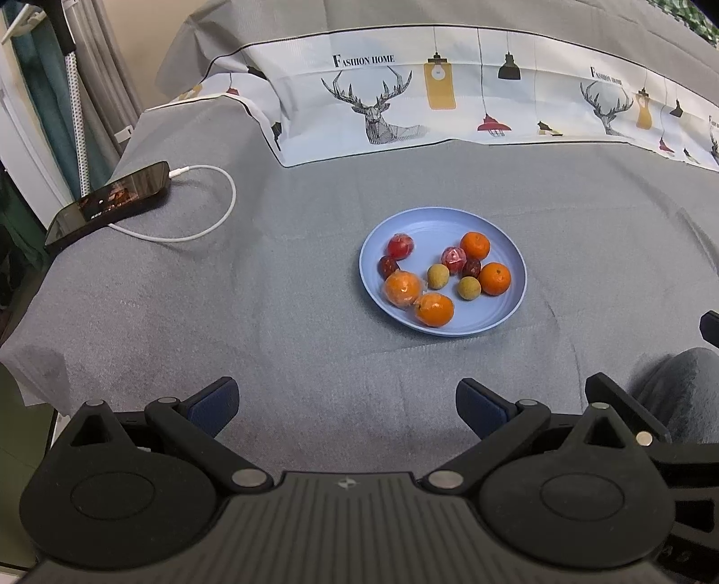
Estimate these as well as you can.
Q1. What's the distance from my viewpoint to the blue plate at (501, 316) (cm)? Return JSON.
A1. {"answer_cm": 33.3}

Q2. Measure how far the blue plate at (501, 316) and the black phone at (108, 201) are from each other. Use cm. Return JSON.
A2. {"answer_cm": 43.8}

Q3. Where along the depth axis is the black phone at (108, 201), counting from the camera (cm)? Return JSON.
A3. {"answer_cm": 27.4}

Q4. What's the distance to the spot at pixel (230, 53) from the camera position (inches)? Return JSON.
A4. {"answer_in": 20.8}

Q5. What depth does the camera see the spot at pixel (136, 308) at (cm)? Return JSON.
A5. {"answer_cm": 23.3}

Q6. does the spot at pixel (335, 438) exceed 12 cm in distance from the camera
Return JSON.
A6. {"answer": true}

